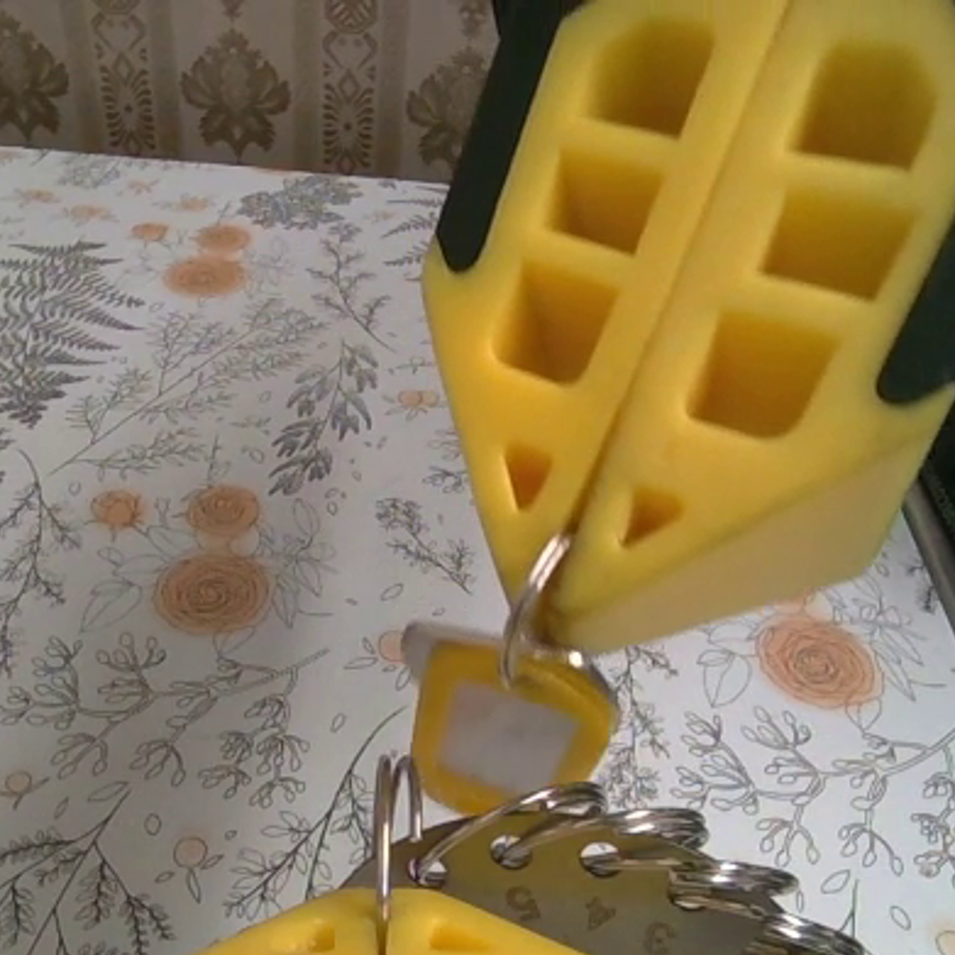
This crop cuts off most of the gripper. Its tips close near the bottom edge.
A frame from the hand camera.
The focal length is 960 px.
side shift to align with the yellow key located at (501,726) (cm; positive means right): 1.4
Up/down to aim the gripper at the yellow key located at (501,726) (camera frame): up
the yellow key located at (501,726) camera depth (cm): 10.6
